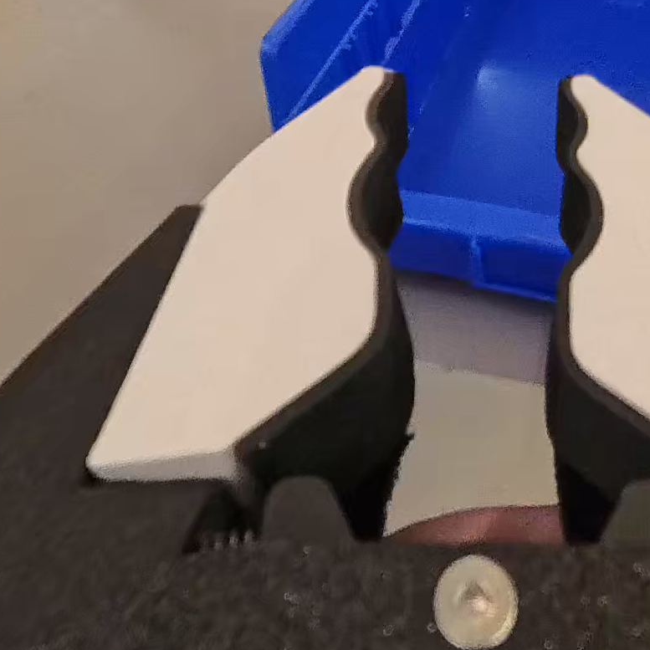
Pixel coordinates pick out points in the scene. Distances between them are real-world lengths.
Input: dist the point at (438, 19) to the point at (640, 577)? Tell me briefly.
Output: 31.6 cm
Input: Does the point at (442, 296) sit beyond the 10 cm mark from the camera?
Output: yep
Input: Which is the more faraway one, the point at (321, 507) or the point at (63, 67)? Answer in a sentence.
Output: That would be the point at (63, 67).
